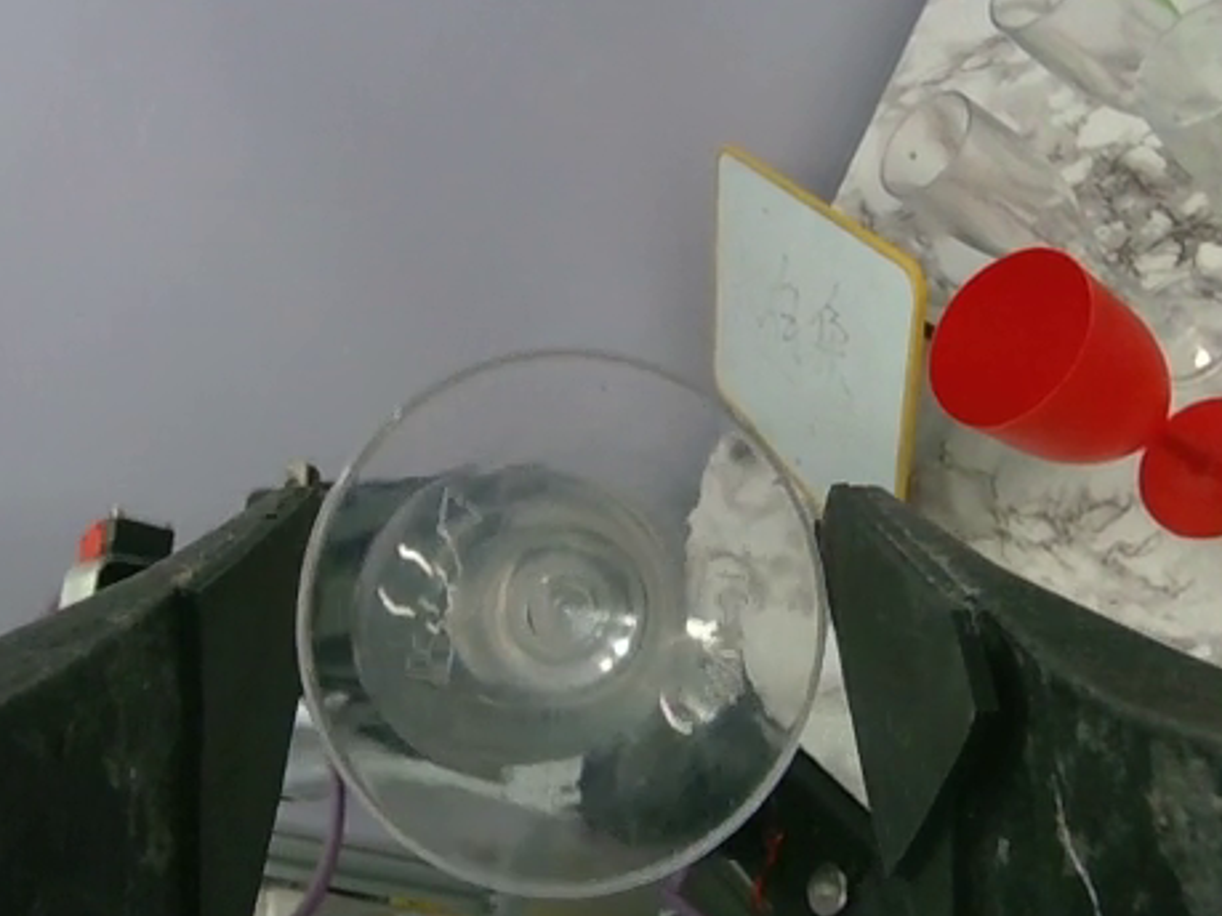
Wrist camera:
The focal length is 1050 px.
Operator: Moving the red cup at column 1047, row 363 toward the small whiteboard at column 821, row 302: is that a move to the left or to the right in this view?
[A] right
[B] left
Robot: B
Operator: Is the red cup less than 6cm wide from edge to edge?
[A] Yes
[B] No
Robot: B
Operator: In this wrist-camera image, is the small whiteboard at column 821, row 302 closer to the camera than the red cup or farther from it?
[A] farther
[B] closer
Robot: A
